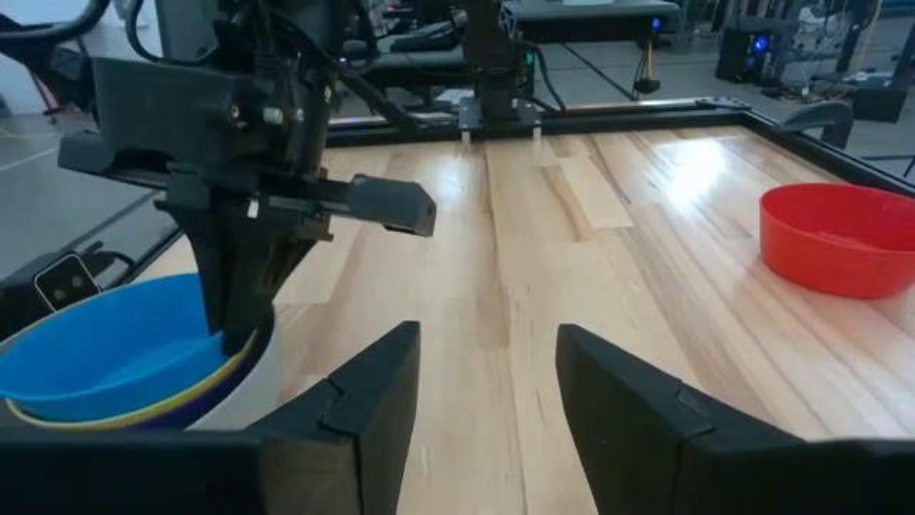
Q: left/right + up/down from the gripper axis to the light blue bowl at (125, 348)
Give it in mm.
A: left by 206 mm, down by 89 mm
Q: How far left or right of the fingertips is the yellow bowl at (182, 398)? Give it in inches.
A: left by 5.3 in
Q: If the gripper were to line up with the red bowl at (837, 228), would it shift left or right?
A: right
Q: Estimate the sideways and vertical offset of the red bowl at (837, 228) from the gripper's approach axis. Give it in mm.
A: right by 315 mm, down by 56 mm
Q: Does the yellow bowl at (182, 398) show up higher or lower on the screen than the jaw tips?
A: lower
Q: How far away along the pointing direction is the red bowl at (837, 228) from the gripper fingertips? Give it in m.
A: approximately 0.279 m
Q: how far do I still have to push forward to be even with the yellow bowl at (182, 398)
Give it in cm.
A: approximately 8.0 cm
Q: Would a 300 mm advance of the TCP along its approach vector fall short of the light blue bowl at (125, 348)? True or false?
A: false
